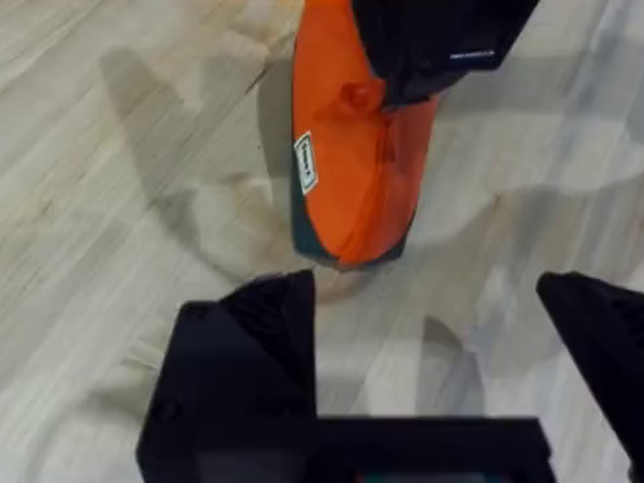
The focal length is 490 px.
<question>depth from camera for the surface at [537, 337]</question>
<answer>0.348 metres</answer>
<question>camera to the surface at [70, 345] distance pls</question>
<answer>0.295 metres</answer>
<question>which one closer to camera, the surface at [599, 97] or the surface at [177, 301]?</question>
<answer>the surface at [177, 301]</answer>
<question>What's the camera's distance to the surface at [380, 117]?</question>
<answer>0.265 metres</answer>
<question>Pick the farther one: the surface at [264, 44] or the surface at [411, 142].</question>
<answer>the surface at [264, 44]</answer>
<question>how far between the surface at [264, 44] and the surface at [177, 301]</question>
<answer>0.219 metres</answer>
